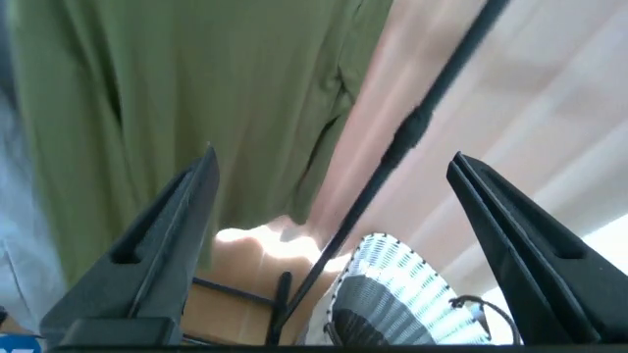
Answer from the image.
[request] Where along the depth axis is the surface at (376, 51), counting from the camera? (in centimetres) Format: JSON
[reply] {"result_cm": 60.8}
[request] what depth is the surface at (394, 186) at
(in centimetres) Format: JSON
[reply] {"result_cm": 89.1}
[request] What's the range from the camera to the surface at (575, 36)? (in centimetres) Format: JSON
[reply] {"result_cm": 55.5}
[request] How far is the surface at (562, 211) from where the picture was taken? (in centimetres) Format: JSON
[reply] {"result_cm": 78.7}
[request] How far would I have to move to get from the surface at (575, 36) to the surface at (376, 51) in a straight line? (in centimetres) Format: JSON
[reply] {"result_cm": 34.5}
